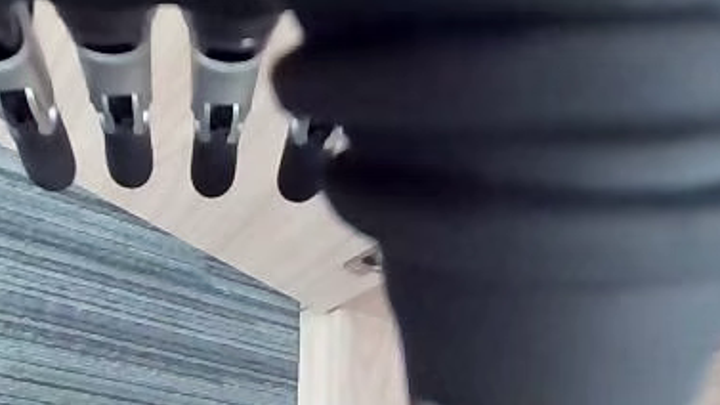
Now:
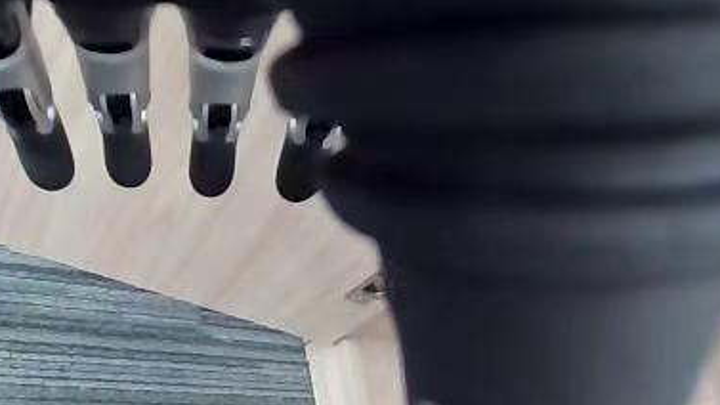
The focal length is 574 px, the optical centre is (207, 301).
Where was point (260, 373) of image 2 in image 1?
[251, 329]
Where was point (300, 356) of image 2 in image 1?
[294, 320]
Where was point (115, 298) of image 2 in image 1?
[125, 231]
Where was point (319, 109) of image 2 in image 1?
on the gripper
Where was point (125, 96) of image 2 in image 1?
on the gripper
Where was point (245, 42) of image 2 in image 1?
on the gripper
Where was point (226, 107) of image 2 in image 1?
on the gripper
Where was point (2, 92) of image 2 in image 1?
on the gripper
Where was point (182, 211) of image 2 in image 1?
hidden
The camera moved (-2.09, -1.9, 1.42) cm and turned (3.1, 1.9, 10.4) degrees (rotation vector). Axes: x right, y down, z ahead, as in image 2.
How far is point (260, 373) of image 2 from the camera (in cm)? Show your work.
In image 1: (251, 329)
Lens distortion: small
Corrected for the turn = (251, 329) rotated by (-3.1, -1.9, -10.4) degrees = (239, 353)
Disparity in x = 239 − 260 = -21 px
Pixels from centre = 239 − 207 = 32 px
Depth = (focal length × move right − pixels from centre × move ahead) ÷ disparity = (574 × (-2.09) − 32 × 1.42) ÷ (-21) = (-1199.66 − 45.44) ÷ (-21) = -1245.1 ÷ (-21) = 59.3 cm
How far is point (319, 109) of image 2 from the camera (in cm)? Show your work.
In image 1: it moves with the camera, so can't triangulate
Depth ≈ 5.3 cm
